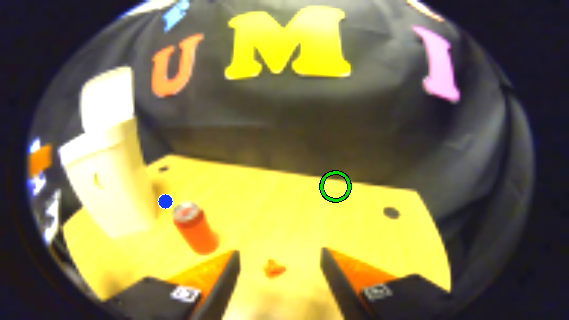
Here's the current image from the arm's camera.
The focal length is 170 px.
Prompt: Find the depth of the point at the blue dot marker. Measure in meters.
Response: 0.404

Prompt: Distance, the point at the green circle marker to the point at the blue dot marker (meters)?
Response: 0.541

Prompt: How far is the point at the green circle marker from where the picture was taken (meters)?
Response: 0.520

